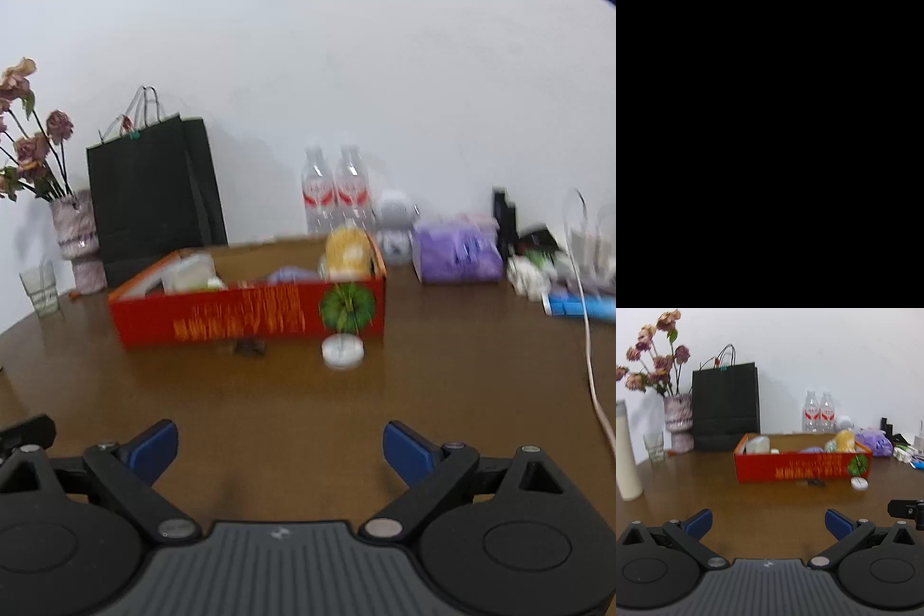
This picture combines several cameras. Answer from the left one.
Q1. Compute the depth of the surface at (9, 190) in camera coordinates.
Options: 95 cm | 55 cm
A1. 55 cm

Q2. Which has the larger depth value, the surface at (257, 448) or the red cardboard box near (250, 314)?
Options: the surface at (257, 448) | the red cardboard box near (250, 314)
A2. the red cardboard box near (250, 314)

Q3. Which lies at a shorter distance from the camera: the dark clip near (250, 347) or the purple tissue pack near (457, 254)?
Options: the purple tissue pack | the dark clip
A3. the dark clip

